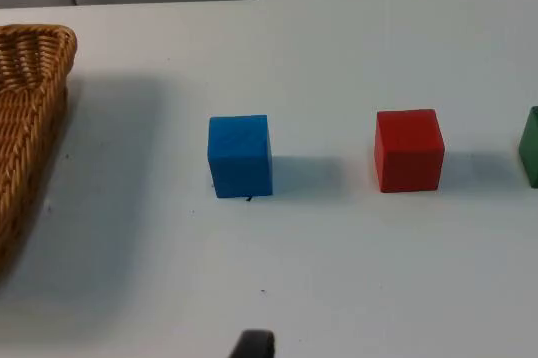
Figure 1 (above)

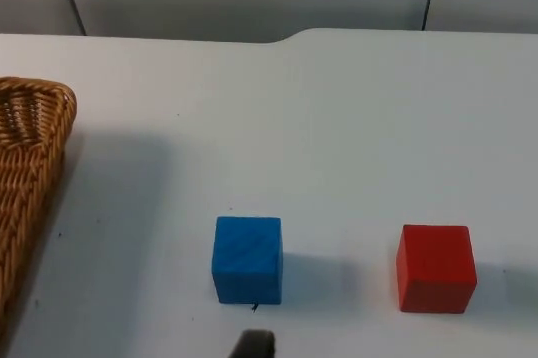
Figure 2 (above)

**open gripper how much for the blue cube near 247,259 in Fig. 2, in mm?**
49 mm

